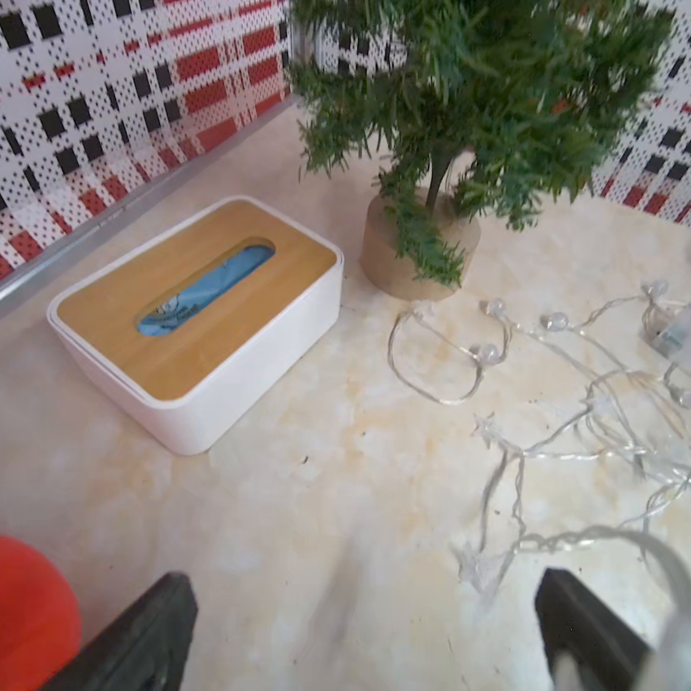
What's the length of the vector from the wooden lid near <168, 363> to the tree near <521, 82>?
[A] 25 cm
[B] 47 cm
[A] 25 cm

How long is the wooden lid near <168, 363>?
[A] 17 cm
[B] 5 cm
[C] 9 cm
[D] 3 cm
[A] 17 cm

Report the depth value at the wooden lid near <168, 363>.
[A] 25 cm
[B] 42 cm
[A] 25 cm

